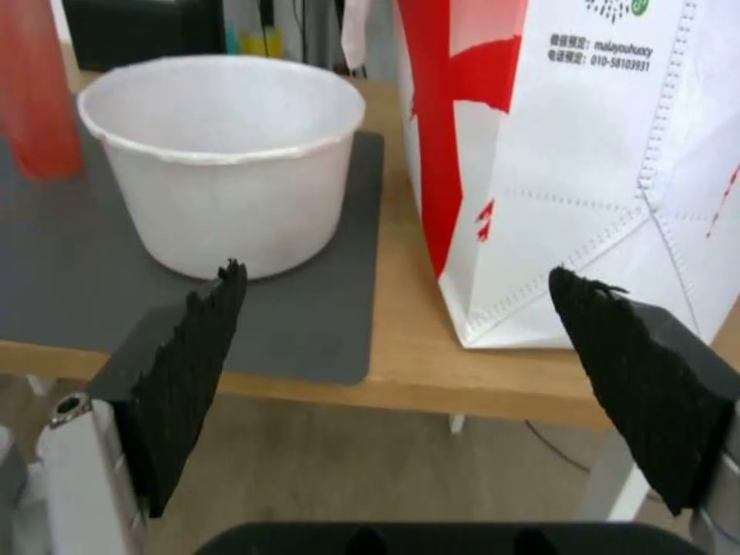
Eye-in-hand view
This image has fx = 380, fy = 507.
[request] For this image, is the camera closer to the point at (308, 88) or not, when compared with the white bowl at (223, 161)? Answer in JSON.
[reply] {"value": false}
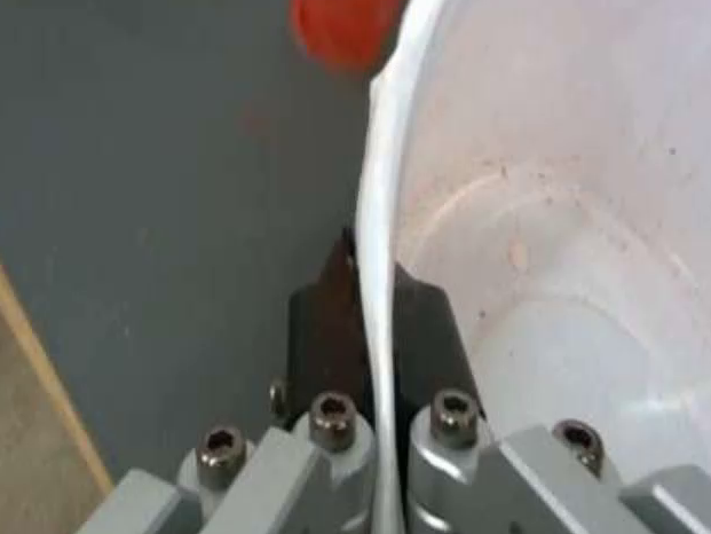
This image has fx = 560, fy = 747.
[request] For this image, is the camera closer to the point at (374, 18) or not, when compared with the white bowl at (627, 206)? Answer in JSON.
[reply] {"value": false}
